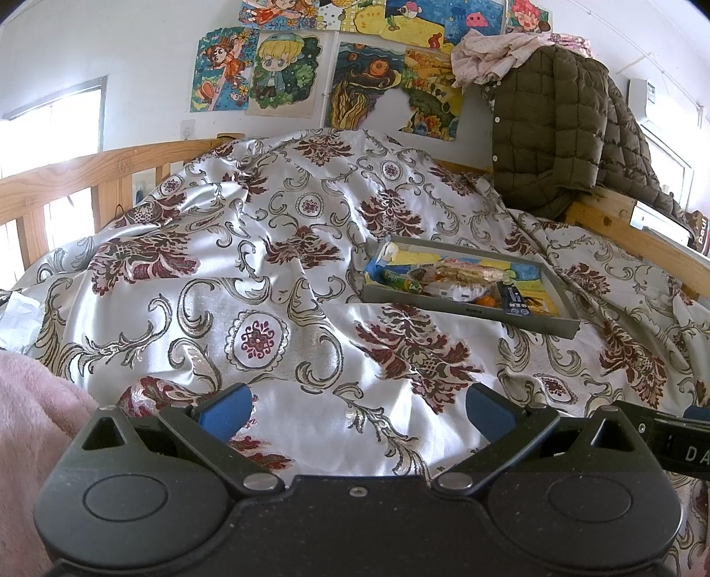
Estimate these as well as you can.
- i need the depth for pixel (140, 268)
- 307 millimetres
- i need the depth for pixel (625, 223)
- 612 millimetres
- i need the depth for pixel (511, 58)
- 799 millimetres
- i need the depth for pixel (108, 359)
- 235 millimetres
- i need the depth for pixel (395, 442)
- 256 millimetres
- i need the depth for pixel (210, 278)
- 348 millimetres
